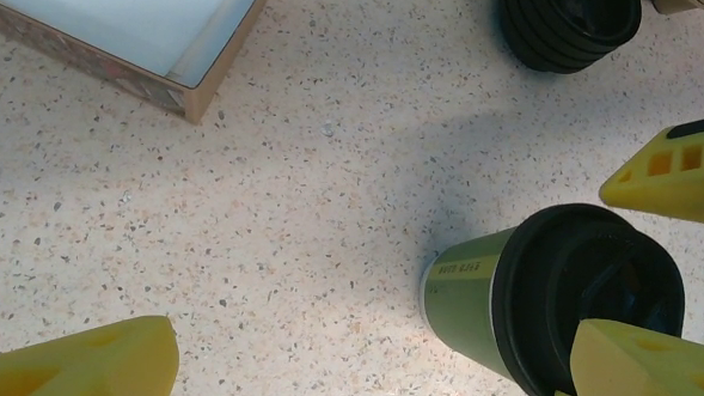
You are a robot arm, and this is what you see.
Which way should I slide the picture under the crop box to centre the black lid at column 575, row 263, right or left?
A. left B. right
A

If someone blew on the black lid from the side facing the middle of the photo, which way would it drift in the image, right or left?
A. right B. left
A

